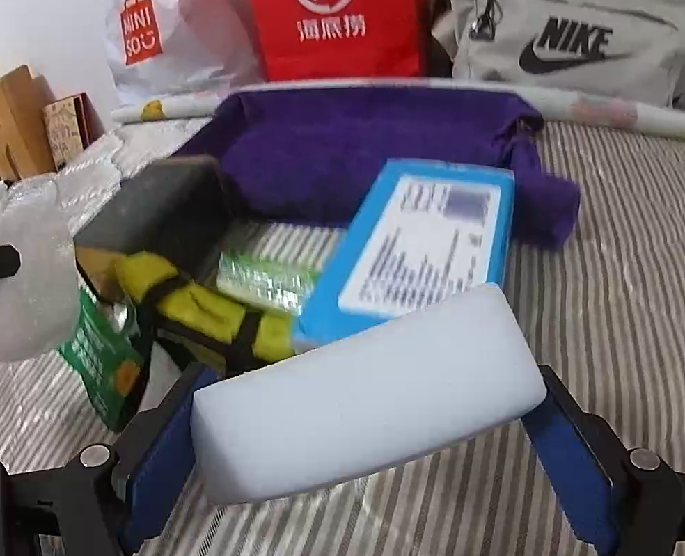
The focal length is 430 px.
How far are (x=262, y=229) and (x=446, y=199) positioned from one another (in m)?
0.17

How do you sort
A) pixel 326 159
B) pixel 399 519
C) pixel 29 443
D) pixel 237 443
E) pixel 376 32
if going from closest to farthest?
pixel 237 443 < pixel 399 519 < pixel 29 443 < pixel 326 159 < pixel 376 32

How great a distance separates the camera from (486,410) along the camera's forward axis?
3.27 inches

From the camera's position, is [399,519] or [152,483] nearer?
[152,483]

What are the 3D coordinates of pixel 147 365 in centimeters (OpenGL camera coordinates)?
(-11.6, -5.3, -23.4)

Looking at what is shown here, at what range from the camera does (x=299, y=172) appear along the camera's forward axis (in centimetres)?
39.1

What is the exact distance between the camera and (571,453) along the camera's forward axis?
7.5 cm

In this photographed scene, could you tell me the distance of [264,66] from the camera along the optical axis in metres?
0.59

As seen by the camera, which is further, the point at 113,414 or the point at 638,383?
the point at 113,414

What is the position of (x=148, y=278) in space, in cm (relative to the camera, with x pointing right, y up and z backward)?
(-9.6, -0.1, -19.8)

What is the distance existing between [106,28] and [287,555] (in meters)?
0.75

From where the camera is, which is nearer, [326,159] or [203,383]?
[203,383]

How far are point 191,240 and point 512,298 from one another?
0.760 ft

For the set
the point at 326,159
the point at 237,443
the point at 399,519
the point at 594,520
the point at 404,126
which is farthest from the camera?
the point at 404,126

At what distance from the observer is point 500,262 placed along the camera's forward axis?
205 millimetres

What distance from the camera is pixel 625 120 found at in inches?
15.23

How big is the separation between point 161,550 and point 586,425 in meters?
0.21

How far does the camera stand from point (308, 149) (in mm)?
427

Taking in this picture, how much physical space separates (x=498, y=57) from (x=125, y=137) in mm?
541

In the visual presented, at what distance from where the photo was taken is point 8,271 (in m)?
0.17

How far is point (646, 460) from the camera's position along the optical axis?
6.3cm

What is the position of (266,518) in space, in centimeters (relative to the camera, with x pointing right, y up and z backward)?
(-3.9, -11.9, -18.6)

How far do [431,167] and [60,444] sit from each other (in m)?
0.31
